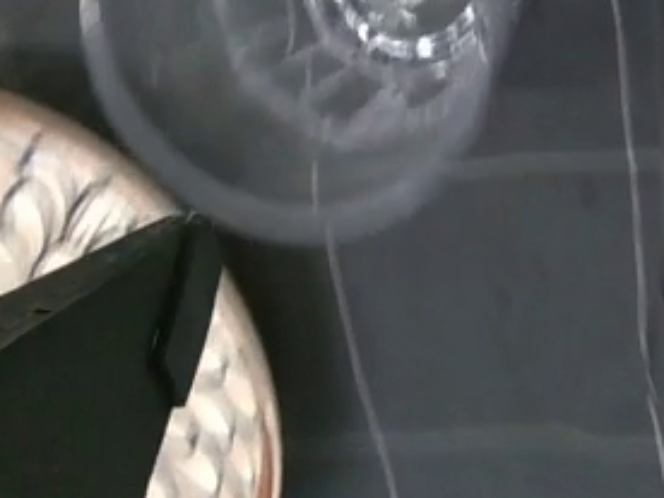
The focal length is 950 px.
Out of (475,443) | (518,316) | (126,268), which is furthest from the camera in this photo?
(475,443)

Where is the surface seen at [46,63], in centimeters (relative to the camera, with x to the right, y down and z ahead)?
(-8.7, -5.8, 30.8)

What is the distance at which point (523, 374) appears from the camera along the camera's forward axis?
0.947 feet

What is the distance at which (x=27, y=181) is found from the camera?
0.320 meters

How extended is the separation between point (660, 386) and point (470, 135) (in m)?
0.093

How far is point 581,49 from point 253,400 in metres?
0.139

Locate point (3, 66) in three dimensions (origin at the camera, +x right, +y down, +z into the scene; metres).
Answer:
(-0.102, -0.058, 0.314)

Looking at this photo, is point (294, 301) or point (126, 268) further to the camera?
point (294, 301)

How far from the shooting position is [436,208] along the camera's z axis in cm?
27.9

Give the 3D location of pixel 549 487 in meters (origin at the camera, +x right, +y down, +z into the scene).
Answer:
(0.069, 0.074, 0.300)

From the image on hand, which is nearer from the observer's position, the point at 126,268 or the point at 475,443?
the point at 126,268

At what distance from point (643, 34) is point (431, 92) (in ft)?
0.204

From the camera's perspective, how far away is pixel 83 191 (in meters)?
0.313

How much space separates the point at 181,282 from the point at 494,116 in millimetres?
136

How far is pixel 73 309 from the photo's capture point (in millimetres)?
117

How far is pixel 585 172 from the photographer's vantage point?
0.844 feet

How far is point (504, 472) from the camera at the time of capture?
0.306 metres

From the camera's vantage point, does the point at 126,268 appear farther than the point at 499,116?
No

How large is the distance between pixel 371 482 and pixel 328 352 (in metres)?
0.049

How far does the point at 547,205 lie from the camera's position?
0.871 ft

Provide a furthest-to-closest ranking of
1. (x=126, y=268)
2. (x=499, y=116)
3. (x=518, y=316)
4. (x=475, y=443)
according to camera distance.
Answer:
(x=475, y=443) > (x=518, y=316) > (x=499, y=116) > (x=126, y=268)

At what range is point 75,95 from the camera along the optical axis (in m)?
0.309
